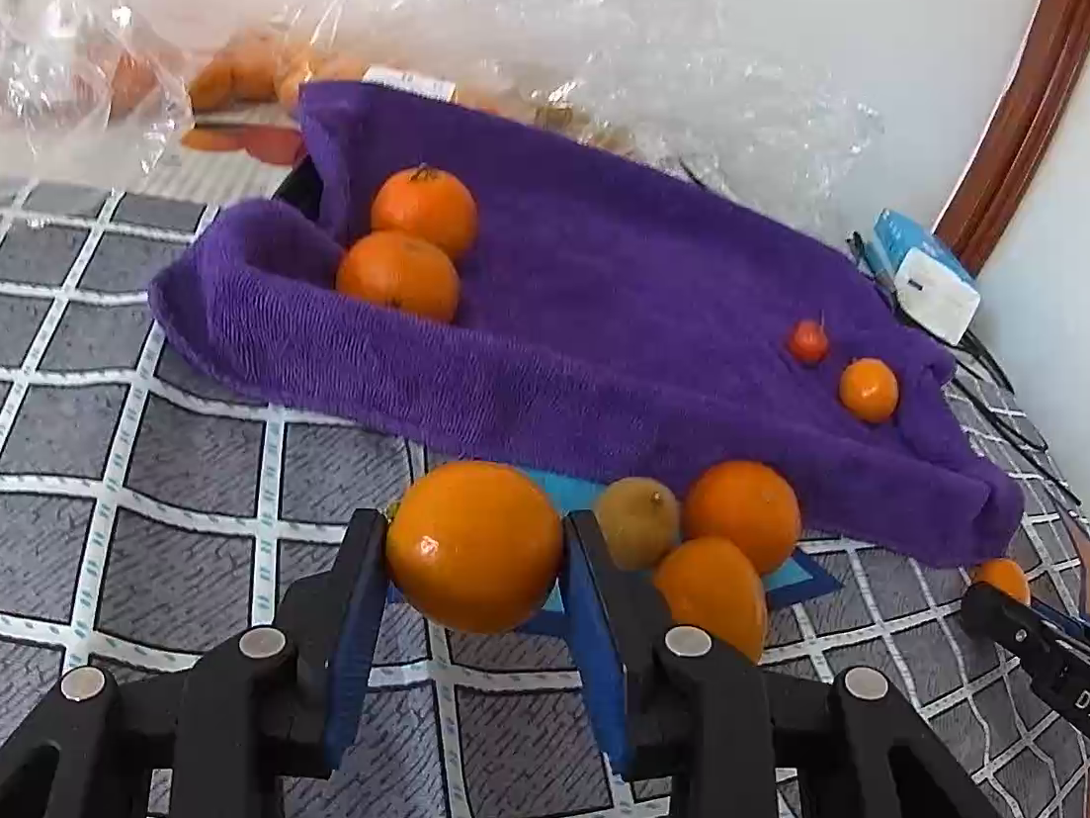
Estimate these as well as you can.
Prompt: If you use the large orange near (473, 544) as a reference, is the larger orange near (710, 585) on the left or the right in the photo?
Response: Right

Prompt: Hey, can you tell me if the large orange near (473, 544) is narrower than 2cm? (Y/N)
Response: N

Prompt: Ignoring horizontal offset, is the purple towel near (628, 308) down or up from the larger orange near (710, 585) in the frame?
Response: Up

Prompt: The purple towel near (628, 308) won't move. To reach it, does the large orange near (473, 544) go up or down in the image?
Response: Up

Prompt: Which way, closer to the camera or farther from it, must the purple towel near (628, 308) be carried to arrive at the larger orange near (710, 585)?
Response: Closer

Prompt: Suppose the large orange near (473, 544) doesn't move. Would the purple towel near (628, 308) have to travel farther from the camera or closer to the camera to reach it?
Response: Closer

